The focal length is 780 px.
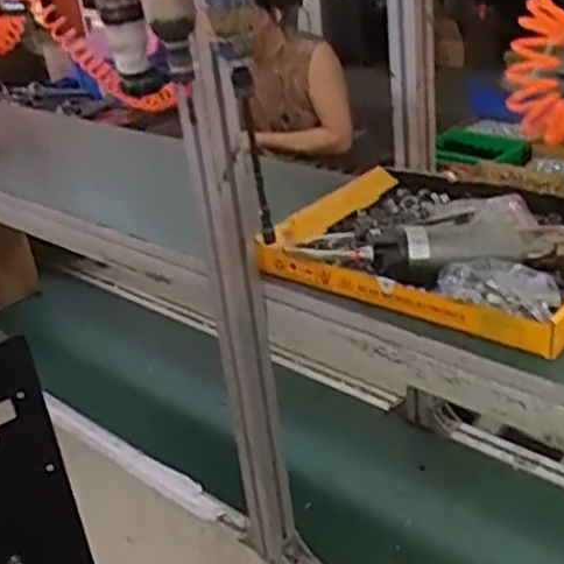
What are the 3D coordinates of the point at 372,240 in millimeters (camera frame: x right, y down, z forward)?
(93, -43, 794)

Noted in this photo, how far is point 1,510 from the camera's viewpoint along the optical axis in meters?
0.673

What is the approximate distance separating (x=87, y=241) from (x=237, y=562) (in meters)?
0.540

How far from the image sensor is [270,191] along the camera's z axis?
1431mm

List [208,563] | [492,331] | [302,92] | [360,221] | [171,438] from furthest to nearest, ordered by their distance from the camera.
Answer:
[302,92]
[171,438]
[208,563]
[360,221]
[492,331]

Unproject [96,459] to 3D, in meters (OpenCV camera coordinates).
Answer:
(-0.291, 0.278, 1.236)

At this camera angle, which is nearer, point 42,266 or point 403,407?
point 403,407

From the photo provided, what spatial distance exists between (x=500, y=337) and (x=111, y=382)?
3.014 ft

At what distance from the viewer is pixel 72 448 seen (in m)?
1.270

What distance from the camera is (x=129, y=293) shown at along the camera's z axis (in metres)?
1.875

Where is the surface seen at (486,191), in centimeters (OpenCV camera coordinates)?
(25.5, -11.3, 95.7)

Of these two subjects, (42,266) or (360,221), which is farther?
(42,266)

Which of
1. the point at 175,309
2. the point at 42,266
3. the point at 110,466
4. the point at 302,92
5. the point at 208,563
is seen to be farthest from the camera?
the point at 302,92

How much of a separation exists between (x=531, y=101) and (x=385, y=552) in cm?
60.5

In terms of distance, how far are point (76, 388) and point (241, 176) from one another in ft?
2.604

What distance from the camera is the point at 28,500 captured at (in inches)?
27.13

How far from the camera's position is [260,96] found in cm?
251.6

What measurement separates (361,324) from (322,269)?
7.7cm

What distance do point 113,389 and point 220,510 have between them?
0.410m

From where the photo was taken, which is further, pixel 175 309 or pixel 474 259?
pixel 175 309

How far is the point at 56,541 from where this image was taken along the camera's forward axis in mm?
726

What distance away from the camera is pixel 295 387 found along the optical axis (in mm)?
1382

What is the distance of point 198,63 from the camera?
68.7cm
